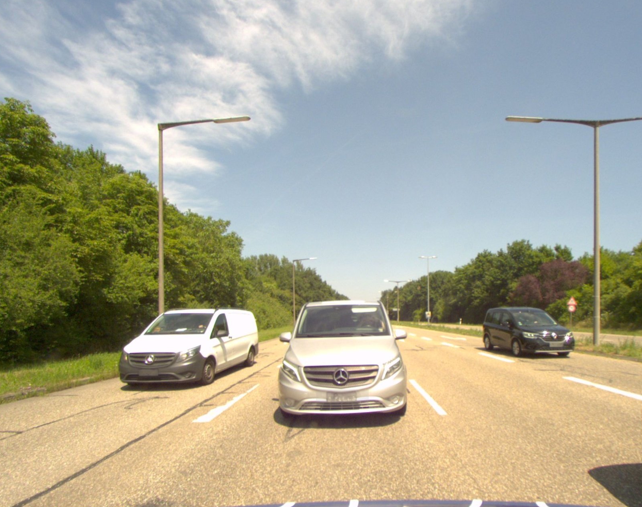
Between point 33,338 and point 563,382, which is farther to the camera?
point 33,338

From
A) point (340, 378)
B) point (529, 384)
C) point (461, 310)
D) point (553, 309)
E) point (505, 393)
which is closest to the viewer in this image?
point (340, 378)

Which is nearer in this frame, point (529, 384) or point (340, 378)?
point (340, 378)

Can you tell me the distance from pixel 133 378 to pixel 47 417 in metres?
1.52

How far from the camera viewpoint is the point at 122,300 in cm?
1611

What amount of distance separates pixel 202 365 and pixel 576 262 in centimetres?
4687

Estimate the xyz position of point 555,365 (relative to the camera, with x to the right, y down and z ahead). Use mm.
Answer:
(7348, 3450, 10320)

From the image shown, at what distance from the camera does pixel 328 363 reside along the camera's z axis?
478cm

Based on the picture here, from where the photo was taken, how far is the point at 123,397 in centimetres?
796

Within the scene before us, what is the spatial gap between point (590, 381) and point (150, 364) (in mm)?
10161

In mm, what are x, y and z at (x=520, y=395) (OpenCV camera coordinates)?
(3995, 2809, 6543)

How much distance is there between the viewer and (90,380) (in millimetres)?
9453

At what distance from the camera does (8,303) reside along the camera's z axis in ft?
32.8

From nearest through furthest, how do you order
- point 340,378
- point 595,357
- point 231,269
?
point 340,378, point 595,357, point 231,269

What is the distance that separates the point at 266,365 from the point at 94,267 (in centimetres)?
852

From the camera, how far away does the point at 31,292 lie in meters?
10.6

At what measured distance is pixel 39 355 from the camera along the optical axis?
1551 centimetres

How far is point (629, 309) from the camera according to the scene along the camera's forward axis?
2892cm

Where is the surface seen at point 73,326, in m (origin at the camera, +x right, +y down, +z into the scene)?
(-10.39, 3.21, 16.15)

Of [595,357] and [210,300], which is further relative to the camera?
[210,300]

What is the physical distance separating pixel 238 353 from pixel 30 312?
6149 millimetres

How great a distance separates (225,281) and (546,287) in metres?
36.1

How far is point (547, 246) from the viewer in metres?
45.6
